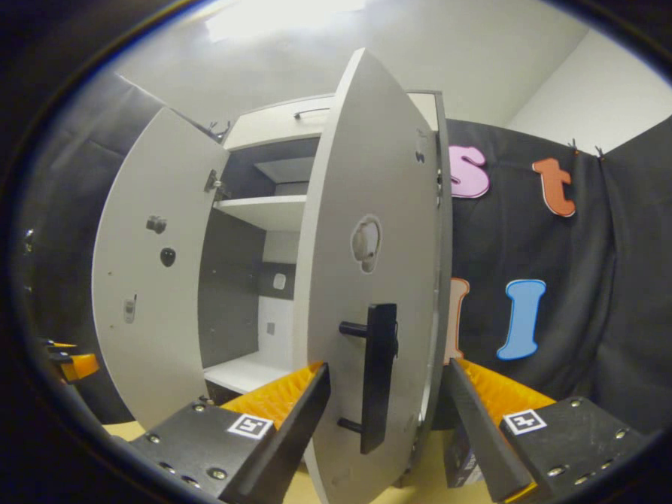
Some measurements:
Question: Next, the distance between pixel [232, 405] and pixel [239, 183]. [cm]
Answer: Just about 60.3 cm.

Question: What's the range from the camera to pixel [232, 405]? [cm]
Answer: It's about 8.6 cm away.

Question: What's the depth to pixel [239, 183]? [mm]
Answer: It's about 579 mm away.

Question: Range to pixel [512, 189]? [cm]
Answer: Around 64.0 cm.

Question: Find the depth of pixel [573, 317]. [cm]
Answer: 51.0 cm, roughly.

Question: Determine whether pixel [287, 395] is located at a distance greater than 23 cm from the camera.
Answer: nope

